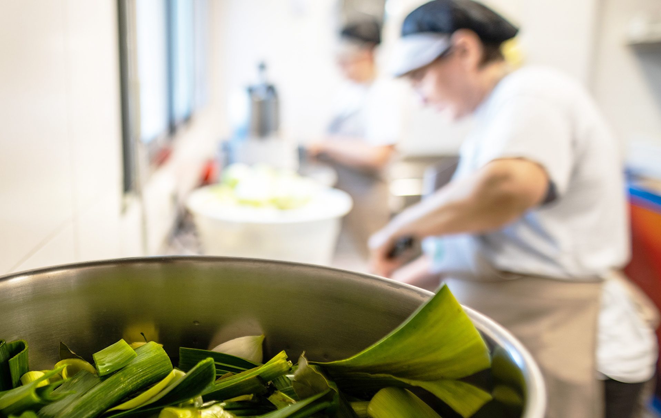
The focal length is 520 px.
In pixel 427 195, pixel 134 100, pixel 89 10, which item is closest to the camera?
pixel 89 10

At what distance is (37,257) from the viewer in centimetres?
54

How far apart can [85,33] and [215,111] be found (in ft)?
10.2

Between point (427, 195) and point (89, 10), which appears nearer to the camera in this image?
point (89, 10)

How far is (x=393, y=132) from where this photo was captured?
7.09ft

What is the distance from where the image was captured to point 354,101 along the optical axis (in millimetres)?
2363

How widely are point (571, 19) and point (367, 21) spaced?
6.22 feet

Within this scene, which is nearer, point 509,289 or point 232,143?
point 509,289

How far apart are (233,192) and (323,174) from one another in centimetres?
78

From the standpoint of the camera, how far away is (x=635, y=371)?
3.67 ft

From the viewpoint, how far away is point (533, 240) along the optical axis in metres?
1.10

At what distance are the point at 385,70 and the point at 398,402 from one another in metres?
3.54

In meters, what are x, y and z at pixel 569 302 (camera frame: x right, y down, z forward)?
(0.50, 0.20, 1.08)

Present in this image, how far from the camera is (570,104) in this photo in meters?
1.03

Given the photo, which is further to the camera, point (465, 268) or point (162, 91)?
point (162, 91)

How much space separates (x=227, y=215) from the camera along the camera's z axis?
3.75 ft

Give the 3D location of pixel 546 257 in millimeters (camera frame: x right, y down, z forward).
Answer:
(456, 102, 1097)

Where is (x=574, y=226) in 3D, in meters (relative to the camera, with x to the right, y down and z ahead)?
(0.53, 0.04, 1.12)

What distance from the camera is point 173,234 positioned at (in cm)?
164

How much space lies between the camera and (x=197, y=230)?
1.28 meters

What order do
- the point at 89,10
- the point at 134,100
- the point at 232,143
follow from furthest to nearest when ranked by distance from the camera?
1. the point at 232,143
2. the point at 134,100
3. the point at 89,10

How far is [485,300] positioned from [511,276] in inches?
3.0

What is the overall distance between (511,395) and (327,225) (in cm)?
93
